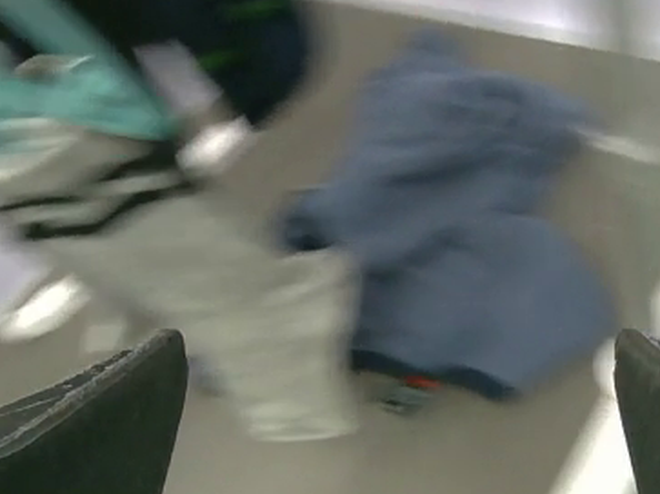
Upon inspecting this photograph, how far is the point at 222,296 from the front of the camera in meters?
0.353

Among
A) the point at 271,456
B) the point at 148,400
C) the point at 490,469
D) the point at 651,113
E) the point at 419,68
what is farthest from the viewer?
the point at 419,68

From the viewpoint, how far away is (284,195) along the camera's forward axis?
719mm

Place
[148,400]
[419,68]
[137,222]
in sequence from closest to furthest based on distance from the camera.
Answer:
[148,400], [137,222], [419,68]

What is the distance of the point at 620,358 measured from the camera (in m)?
0.143

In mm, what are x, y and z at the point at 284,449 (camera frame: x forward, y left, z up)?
(550, 33, -154)

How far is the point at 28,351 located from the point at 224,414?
0.807 feet

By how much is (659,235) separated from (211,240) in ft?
0.685

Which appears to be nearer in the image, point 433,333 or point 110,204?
point 110,204

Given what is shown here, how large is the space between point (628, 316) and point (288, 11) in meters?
0.336

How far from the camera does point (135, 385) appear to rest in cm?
12.4

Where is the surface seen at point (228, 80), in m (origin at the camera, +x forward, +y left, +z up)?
(0.534, 0.073, 0.122)

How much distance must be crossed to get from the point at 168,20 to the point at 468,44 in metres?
0.396

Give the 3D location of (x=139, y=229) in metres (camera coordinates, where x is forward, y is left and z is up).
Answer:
(0.313, 0.080, 0.007)

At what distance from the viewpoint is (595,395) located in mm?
479

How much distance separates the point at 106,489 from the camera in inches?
4.47

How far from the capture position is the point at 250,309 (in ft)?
1.198

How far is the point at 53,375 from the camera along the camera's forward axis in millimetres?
691

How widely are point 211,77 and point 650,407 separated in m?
0.452

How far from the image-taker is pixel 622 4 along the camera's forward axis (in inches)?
8.90

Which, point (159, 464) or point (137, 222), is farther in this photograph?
point (137, 222)

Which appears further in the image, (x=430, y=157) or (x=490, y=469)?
(x=430, y=157)

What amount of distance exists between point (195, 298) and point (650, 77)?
22.3 centimetres
